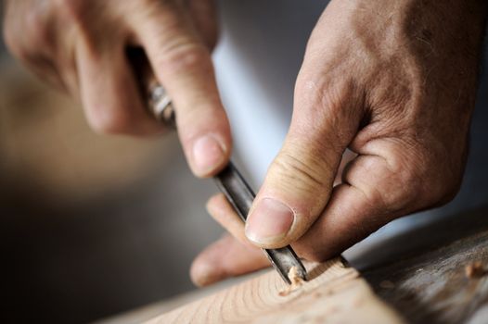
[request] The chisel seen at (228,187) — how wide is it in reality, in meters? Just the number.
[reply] 0.012
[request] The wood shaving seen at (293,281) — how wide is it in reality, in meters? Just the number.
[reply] 0.006
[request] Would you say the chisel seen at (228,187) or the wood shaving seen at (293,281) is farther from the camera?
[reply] chisel
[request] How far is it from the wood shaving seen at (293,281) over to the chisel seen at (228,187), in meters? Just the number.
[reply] 0.089
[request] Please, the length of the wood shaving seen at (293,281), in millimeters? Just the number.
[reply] 11
